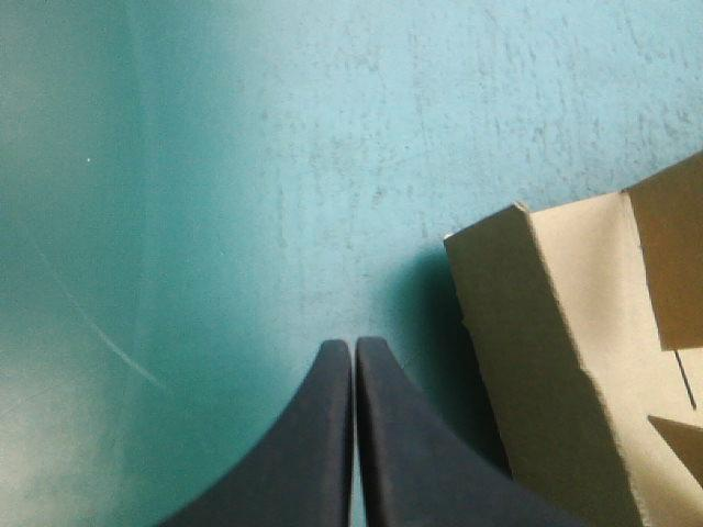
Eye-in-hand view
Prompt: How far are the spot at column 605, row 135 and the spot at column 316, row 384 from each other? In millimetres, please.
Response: 305 millimetres

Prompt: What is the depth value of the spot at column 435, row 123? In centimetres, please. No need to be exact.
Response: 32 centimetres

